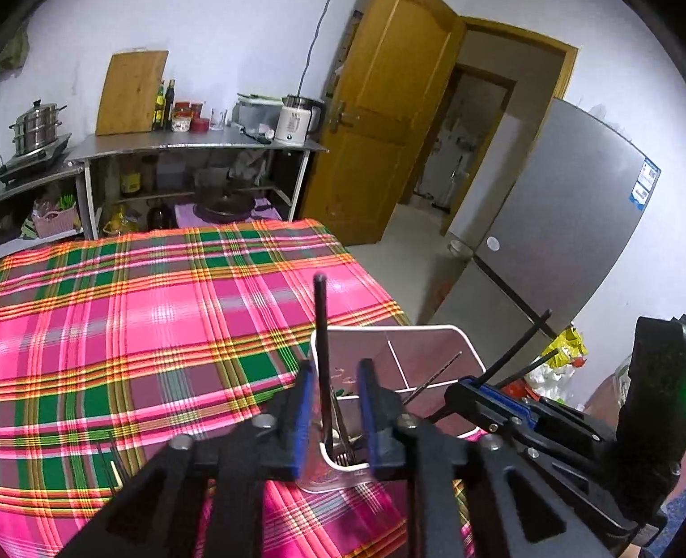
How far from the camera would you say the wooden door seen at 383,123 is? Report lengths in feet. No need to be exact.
Relative to the camera, the wooden door seen at 383,123 sits at a depth of 5 feet.

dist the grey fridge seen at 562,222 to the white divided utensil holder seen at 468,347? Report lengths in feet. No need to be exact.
Between the grey fridge seen at 562,222 and the white divided utensil holder seen at 468,347, the distance is 3 feet.

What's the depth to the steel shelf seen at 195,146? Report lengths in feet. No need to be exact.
From the viewpoint of this photo, the steel shelf seen at 195,146 is 3 feet away.

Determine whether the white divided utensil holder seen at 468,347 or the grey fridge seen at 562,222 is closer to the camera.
Comparing how far the white divided utensil holder seen at 468,347 and the grey fridge seen at 562,222 are from the camera, the nearer is the white divided utensil holder.

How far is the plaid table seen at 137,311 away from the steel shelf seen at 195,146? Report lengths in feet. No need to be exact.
The plaid table seen at 137,311 and the steel shelf seen at 195,146 sit about 3 feet from each other.

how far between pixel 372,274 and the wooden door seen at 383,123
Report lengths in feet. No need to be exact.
Straight-line distance, pixel 372,274 to the wooden door seen at 383,123: 3 feet.

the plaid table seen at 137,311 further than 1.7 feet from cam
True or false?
false

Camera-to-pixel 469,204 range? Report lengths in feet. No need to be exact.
Pixel 469,204 has a depth from the camera of 9 feet.

